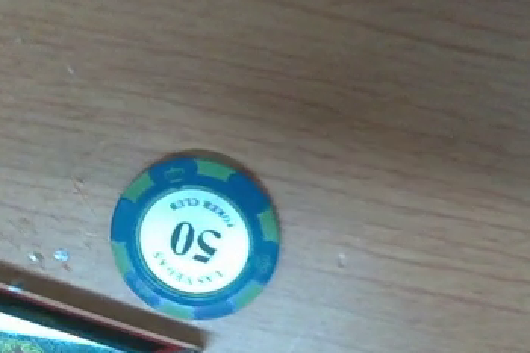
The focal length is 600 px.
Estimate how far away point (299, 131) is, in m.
0.135
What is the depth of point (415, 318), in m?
0.147
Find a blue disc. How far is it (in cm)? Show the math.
Pixel: (194, 235)
Edges: (111, 237), (279, 237)
Size in pixels = 279 - 111 = 168 px
Physical size ≈ 4.0 cm
Depth = focal length × physical size / size in pixels = 600 × 4.0 / 168 = 14.3 cm
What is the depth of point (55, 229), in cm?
14.2
